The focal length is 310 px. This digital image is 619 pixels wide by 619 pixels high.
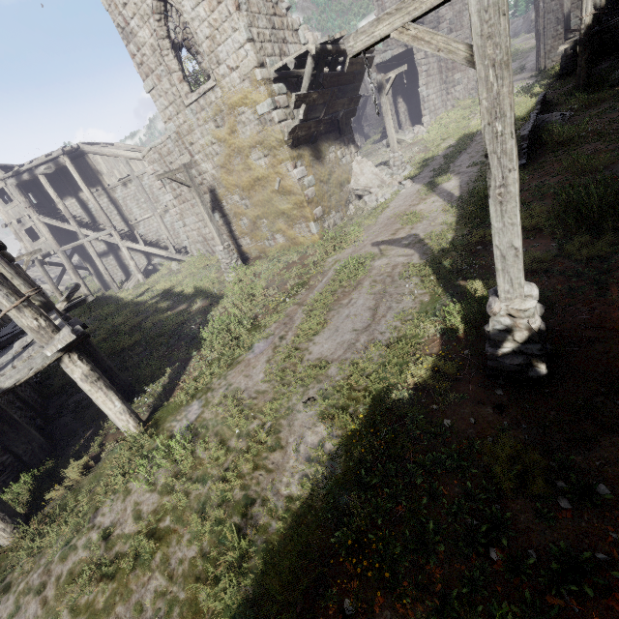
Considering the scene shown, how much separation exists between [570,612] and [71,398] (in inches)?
499

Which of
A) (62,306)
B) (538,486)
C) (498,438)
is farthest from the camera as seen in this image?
(62,306)

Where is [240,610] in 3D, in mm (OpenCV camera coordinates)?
(-747, 3253, 3342)

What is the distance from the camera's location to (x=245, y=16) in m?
10.2

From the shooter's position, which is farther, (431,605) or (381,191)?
(381,191)

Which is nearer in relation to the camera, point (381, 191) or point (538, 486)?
point (538, 486)

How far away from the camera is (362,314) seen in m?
7.20

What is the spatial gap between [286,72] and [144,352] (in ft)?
38.6

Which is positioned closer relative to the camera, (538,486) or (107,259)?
(538,486)

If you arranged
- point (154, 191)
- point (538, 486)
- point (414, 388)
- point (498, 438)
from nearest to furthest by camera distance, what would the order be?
point (538, 486) < point (498, 438) < point (414, 388) < point (154, 191)

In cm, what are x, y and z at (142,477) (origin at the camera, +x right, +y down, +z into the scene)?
(-297, 299, 551)

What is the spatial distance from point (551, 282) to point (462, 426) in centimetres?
368

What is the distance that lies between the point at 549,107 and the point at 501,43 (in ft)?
61.0

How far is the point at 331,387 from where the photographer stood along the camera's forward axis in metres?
5.49

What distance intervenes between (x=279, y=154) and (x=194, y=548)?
1210cm

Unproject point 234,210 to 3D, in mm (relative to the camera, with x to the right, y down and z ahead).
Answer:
(-3593, -4752, 14836)

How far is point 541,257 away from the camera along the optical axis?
21.4 ft

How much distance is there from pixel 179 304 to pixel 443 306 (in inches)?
501

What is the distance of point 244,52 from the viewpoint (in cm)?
1054

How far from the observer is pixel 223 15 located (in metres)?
10.2

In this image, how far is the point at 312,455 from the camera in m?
4.48

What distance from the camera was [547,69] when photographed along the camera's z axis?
22.9 m

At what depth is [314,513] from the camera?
12.9 ft
